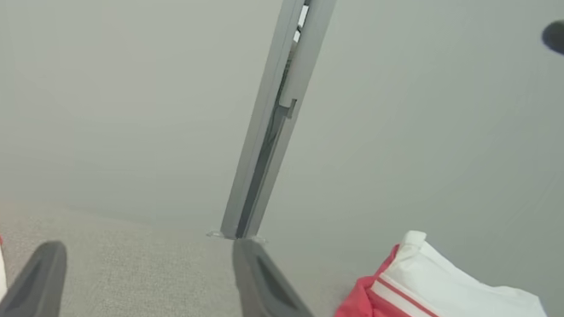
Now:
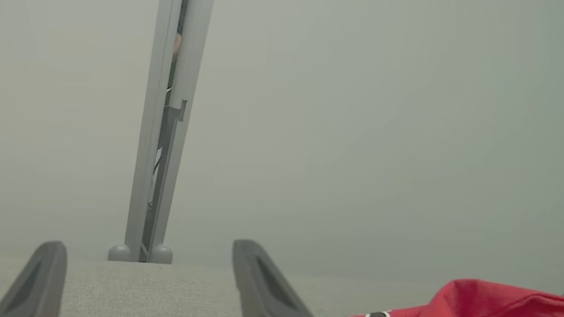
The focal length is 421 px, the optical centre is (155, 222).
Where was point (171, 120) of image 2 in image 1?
[280, 117]
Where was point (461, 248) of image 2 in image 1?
out of view
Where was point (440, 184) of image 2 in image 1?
[561, 204]
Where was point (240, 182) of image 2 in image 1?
[341, 181]
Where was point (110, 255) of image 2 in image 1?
[206, 238]
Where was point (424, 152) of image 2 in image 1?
[545, 168]
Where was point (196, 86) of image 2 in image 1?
[308, 85]
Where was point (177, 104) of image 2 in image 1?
[286, 103]
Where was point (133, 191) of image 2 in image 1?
[235, 181]
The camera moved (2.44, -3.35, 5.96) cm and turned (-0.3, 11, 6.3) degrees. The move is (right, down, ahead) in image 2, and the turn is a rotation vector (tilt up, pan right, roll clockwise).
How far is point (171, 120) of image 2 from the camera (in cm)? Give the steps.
Match in image 1: (280, 117)
Lens distortion: small
Corrected for the turn = (280, 117) rotated by (0.3, -11, -6.3) degrees = (184, 110)
Disparity in x = 184 − 171 = 13 px
Pixels from centre = 184 − 155 = 29 px
Depth = (focal length × move right − pixels from centre × move ahead) / disparity = (421 × 2.44 − 29 × 5.96) / 13 = (1027.24 − 172.84) / 13 = 854.4 / 13 = 65.7 cm
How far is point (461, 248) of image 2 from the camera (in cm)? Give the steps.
Match in image 1: out of view, so can't triangulate
Estimated depth ≈ 84.1 cm
